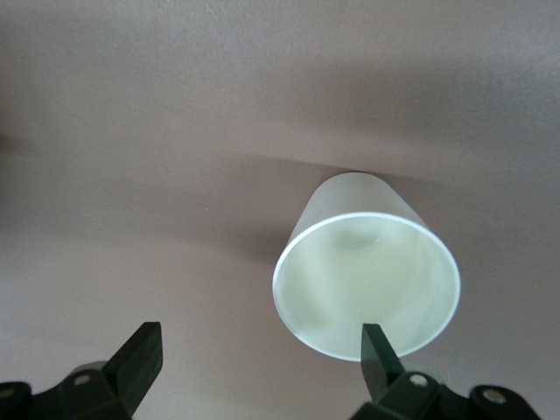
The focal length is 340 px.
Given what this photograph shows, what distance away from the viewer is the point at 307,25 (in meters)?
0.176

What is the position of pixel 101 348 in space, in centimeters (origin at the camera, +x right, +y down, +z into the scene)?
(-16.4, 12.2, 30.3)

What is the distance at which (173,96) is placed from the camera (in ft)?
0.657

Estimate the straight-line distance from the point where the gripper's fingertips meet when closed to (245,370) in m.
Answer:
0.148

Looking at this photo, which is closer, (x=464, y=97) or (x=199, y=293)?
(x=464, y=97)

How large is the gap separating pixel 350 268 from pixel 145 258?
6.00 inches

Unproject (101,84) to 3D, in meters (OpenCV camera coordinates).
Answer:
(-0.109, -0.078, 0.202)

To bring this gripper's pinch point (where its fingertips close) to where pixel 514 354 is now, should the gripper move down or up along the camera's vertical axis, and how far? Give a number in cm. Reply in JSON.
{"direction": "down", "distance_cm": 4.2}

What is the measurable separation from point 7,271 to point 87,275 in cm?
7.3

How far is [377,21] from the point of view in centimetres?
17.1

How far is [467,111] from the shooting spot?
0.184 metres

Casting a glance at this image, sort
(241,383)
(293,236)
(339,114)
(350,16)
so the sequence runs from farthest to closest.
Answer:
(241,383)
(339,114)
(350,16)
(293,236)

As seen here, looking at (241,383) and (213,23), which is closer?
(213,23)

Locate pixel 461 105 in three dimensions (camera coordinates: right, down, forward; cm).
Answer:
(9.7, -5.9, 18.3)

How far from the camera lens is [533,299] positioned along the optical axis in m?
0.228

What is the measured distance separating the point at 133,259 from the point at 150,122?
0.350 ft

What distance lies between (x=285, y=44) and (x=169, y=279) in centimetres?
18.4

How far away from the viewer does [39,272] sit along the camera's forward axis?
0.273 m

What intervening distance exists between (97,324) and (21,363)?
0.112 metres

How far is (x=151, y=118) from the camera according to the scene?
0.207m

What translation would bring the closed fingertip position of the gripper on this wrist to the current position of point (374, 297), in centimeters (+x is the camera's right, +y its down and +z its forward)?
(5.9, -1.7, 1.7)

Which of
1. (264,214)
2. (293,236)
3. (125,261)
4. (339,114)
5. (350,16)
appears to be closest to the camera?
(293,236)

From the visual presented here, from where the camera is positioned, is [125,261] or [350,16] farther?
[125,261]

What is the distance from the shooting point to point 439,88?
0.593ft

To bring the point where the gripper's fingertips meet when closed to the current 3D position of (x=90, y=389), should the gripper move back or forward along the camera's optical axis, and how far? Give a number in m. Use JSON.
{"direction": "back", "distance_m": 0.064}

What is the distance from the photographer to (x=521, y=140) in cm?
18.7

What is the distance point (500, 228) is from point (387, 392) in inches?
6.25
